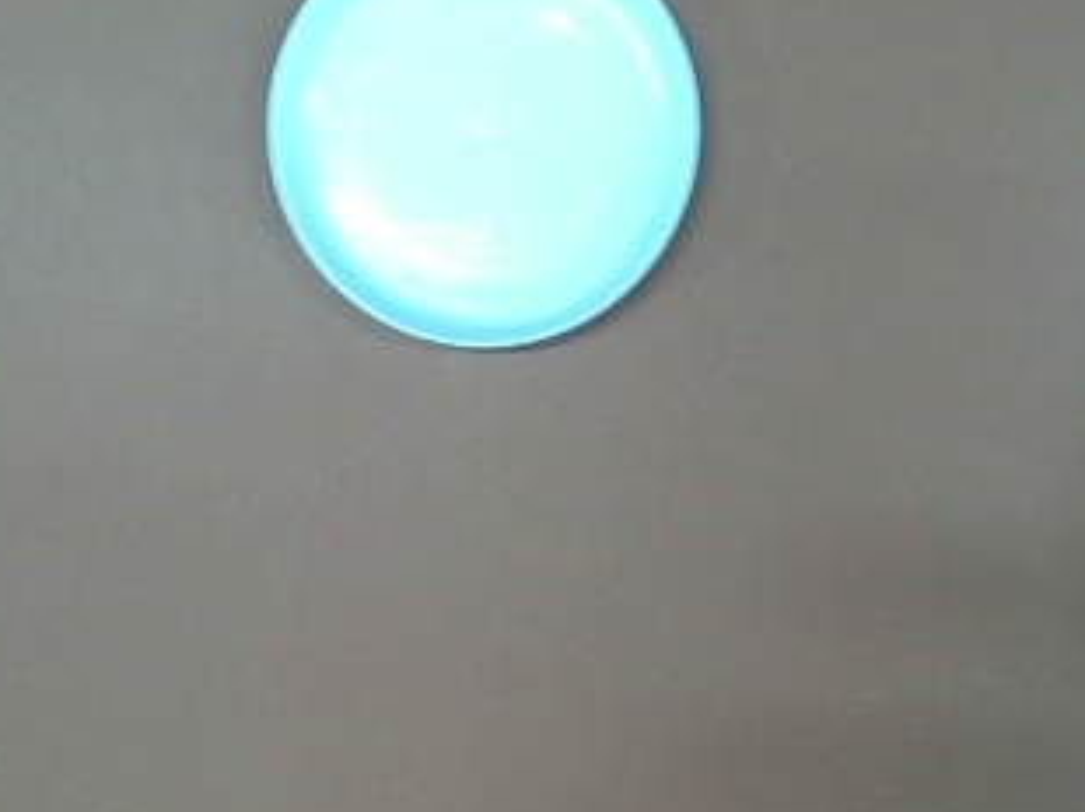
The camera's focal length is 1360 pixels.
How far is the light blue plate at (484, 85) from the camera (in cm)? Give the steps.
Physical size ≈ 18.6 cm
Opposite edges: (267, 126), (698, 126)
Size in pixels = 698 - 267 = 431 px
Depth = focal length × physical size / size in pixels = 1360 × 18.6 / 431 = 58.7 cm
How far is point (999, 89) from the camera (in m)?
0.59
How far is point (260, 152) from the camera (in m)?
0.60
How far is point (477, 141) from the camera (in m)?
0.59
